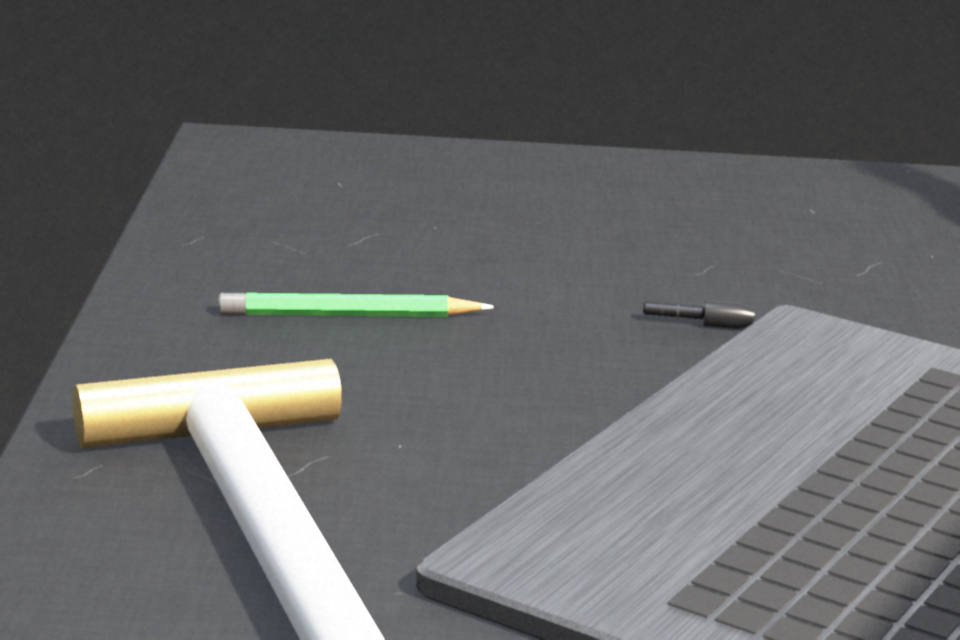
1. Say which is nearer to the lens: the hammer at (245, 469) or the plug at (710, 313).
I'd say the hammer.
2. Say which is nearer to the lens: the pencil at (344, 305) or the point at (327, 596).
I'd say the point at (327, 596).
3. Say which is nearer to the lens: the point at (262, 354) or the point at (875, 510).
I'd say the point at (875, 510).
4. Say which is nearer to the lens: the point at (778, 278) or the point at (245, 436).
I'd say the point at (245, 436).
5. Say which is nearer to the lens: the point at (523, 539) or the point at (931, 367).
I'd say the point at (523, 539).
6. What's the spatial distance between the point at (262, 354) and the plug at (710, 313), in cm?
Straight line: 21.9 centimeters.
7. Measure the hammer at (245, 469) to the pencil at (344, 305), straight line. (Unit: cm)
~21.4 centimeters
